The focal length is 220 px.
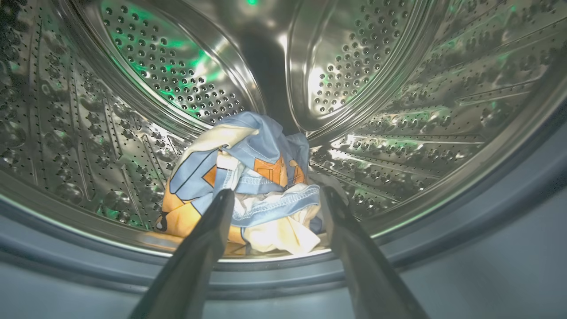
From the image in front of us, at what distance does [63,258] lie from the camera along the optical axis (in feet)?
0.49

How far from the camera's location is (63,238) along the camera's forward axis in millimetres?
152

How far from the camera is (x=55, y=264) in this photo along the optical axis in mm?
144

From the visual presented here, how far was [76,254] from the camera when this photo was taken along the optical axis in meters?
0.15

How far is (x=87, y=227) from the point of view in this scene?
0.16m

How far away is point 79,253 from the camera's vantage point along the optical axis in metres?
0.15

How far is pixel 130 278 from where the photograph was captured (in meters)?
0.16

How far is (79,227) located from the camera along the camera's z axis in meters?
0.16
